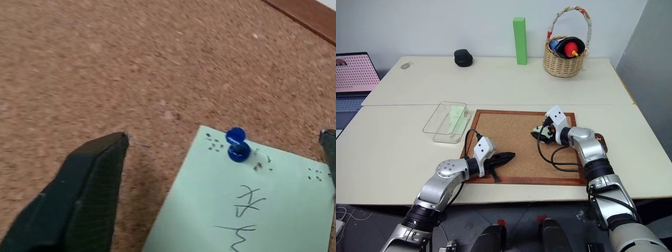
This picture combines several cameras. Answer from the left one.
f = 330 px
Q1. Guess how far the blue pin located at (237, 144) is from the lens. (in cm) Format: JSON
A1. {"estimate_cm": 11.1}

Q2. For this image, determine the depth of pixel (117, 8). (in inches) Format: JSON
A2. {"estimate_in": 6.6}

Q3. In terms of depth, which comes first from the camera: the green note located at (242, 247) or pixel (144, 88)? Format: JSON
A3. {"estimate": "green note located at (242, 247)"}

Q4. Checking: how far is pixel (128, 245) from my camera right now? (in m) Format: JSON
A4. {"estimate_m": 0.102}

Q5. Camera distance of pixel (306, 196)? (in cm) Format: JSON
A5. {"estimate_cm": 10.3}

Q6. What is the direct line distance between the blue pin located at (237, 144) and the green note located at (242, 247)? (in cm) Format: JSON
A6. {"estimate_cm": 3.3}

